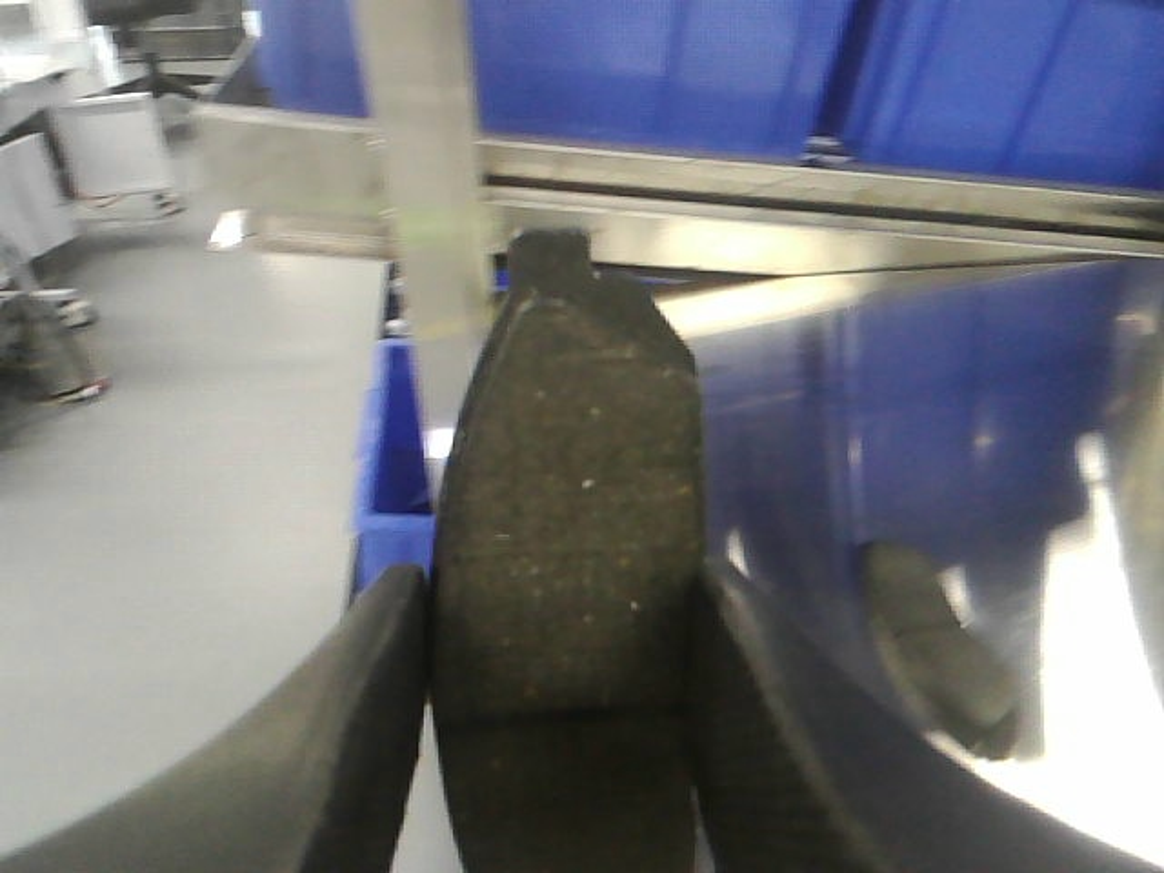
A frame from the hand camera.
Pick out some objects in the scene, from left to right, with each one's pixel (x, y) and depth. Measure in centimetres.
1. blue plastic bin: [306, 51], 65.9 cm
2. blue plastic bin: [746, 77], 72.4 cm
3. blue plastic bin: [1052, 90], 70.7 cm

